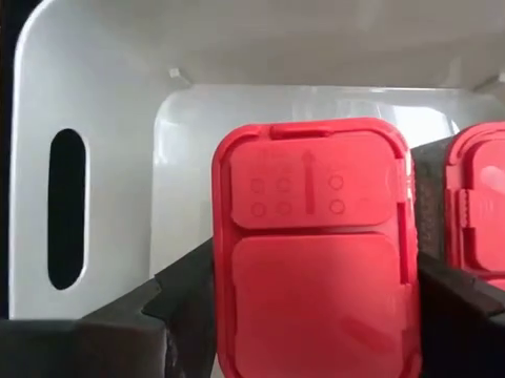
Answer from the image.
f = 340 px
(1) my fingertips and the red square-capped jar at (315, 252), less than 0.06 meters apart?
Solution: yes
